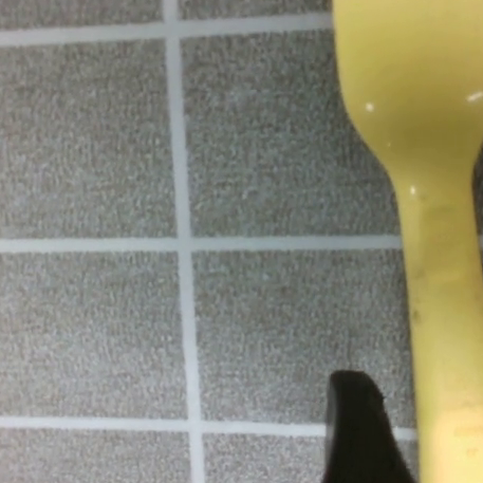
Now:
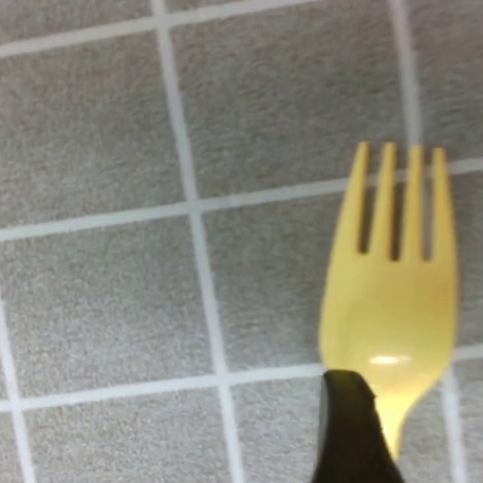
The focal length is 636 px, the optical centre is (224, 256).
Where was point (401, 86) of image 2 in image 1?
out of view
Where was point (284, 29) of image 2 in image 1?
out of view
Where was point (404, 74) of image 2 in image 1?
out of view
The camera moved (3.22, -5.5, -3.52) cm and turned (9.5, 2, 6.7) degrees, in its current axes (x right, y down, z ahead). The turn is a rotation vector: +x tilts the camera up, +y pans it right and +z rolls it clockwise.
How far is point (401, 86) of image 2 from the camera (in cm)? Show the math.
Same point in image 1: out of view, so can't triangulate
Estimated depth ≈ 15.1 cm
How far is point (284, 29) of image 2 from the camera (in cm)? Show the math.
Same point in image 1: out of view, so can't triangulate
Estimated depth ≈ 15.3 cm
